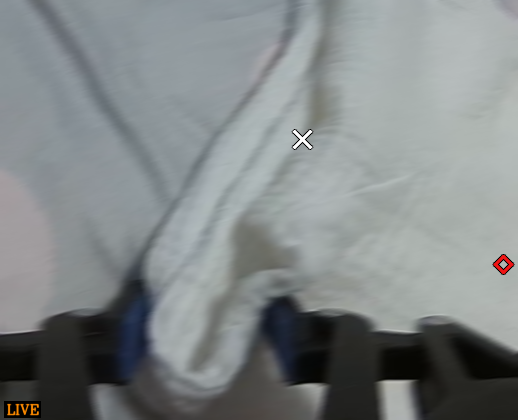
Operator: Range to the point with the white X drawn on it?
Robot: 17.9 centimetres
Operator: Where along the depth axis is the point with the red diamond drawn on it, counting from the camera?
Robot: 19.4 centimetres
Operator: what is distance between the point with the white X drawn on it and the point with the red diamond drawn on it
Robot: 10.6 centimetres
